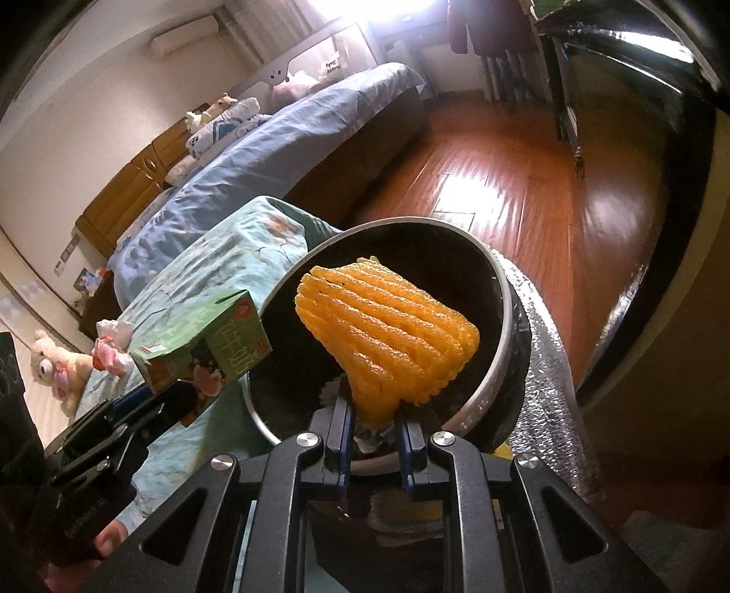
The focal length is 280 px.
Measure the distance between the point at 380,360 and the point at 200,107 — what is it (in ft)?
11.007

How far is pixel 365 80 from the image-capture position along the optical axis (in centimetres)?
100.4

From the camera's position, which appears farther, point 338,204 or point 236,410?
point 338,204

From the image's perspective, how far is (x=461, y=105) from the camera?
1645mm

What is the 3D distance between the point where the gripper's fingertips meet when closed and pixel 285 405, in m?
0.109

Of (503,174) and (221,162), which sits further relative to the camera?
(503,174)

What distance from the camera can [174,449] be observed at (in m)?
0.161

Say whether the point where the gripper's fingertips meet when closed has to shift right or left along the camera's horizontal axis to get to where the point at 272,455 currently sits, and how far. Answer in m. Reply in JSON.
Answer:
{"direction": "left", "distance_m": 0.030}

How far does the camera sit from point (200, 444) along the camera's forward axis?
0.506 feet

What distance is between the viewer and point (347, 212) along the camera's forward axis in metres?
1.120

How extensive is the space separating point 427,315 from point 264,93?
2572 mm

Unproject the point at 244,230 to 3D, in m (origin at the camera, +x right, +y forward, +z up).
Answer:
(-0.156, 0.312, 0.103)

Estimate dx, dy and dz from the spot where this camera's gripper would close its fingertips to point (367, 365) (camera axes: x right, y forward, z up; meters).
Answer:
(-0.002, -0.030, 0.018)

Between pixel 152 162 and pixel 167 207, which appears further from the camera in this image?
pixel 152 162

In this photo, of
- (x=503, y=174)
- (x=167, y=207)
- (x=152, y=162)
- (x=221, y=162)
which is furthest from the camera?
(x=152, y=162)

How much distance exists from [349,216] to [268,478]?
1.184 meters

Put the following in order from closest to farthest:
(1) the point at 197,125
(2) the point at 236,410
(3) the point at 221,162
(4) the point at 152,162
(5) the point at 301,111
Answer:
1. (2) the point at 236,410
2. (3) the point at 221,162
3. (5) the point at 301,111
4. (1) the point at 197,125
5. (4) the point at 152,162

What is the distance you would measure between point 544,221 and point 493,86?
5.261 feet

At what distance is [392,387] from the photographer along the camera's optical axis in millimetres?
96

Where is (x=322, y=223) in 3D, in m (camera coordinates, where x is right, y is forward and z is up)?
(-0.086, 0.477, 0.160)

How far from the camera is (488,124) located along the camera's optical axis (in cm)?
130.6

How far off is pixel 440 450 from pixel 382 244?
8.07 inches

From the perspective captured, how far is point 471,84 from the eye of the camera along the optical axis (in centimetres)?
162.3

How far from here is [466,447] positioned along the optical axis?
0.074 metres

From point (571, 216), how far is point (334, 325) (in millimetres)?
953

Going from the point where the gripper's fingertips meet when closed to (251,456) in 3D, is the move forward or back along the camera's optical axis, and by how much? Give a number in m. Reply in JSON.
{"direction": "forward", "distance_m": 0.029}

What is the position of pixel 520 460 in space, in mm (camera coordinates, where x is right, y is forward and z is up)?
(44, 65, -43)
